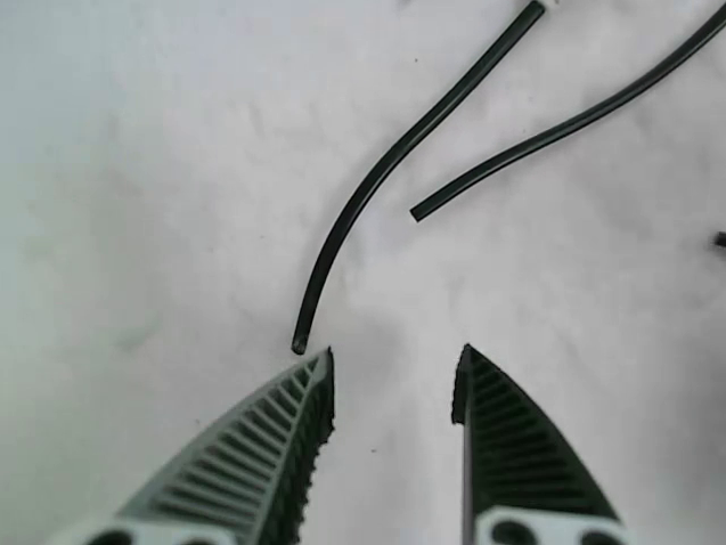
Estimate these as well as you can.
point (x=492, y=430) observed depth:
10.0 centimetres
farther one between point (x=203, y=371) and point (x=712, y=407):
point (x=203, y=371)
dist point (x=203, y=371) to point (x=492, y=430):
8.7 centimetres
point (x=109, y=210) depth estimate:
15.5 centimetres
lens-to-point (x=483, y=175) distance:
13.5 centimetres
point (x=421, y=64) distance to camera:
13.9 centimetres
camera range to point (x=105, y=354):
15.6 centimetres
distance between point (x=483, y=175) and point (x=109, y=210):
10.9 centimetres
